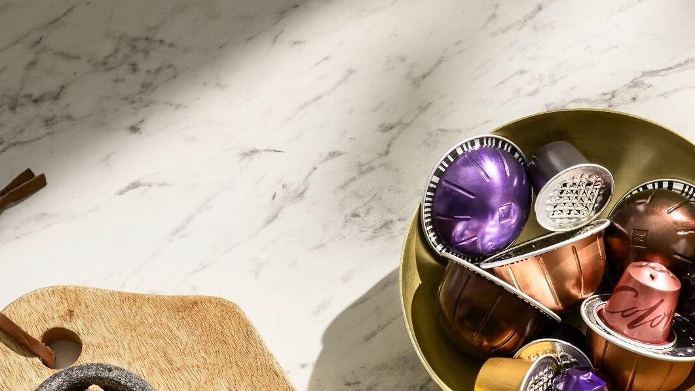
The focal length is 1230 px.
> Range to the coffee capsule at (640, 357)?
around 57.2cm
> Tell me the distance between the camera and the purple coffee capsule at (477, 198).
around 60.3cm
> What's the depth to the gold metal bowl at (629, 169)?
around 62.5cm
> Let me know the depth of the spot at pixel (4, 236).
around 66.3cm
